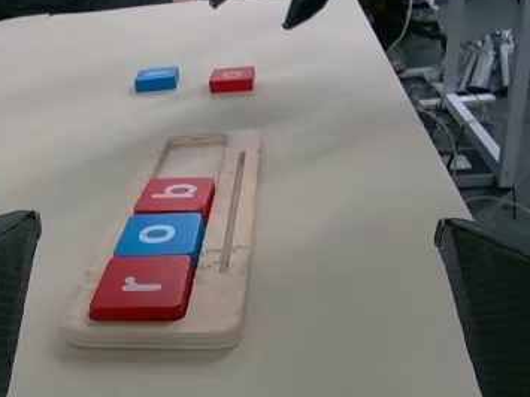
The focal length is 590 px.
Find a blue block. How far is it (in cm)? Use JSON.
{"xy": [153, 79], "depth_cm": 41.7}
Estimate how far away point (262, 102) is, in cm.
36.9
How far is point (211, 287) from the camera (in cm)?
19.2
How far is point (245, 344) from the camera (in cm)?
17.8
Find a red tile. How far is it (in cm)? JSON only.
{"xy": [139, 288], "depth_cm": 18.9}
